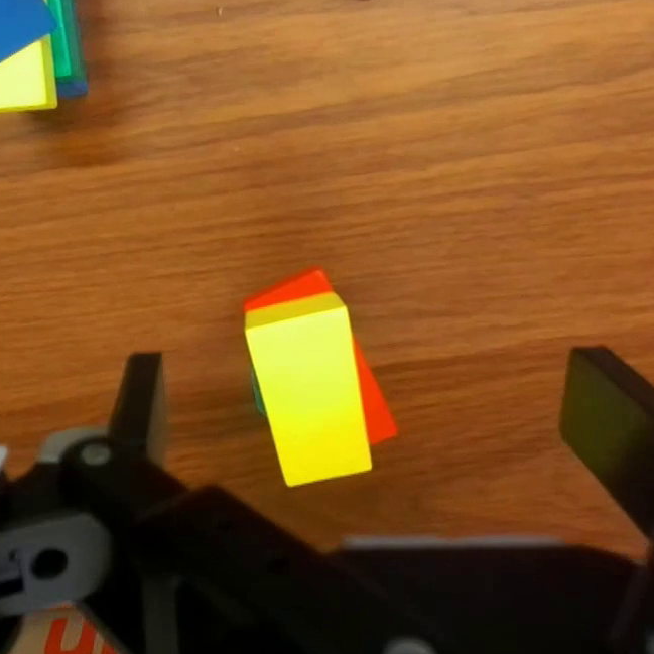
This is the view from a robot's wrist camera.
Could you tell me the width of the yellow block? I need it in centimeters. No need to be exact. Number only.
3

